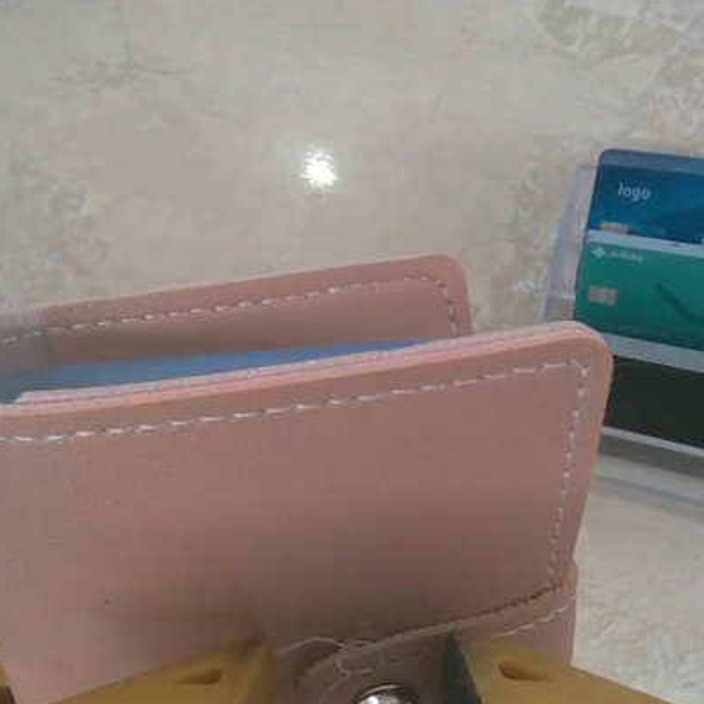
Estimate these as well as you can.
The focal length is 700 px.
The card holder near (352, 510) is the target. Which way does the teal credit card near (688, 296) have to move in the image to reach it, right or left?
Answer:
Left
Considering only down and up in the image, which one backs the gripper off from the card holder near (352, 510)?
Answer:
Down
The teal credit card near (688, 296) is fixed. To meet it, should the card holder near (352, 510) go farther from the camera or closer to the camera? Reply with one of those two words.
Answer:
Farther
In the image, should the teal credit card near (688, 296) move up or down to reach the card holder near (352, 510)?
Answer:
Down
